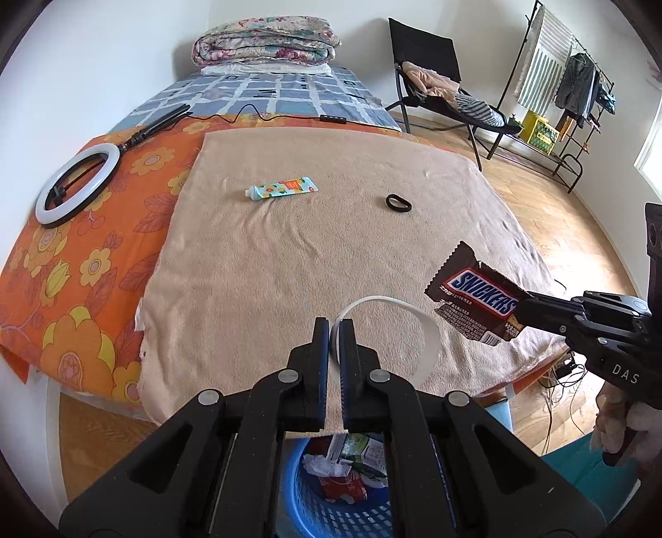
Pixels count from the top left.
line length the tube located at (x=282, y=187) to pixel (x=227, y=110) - 48.3 cm.
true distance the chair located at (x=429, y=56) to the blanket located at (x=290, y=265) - 173.2 cm.
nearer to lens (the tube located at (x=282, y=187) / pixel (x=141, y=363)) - Pixel (x=141, y=363).
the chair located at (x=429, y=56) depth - 116.5 cm.
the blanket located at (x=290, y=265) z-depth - 28.2 cm.
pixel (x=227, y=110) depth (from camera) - 60.8 cm.
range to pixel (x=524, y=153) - 184.0 cm.
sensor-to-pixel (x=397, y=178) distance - 43.7 cm.
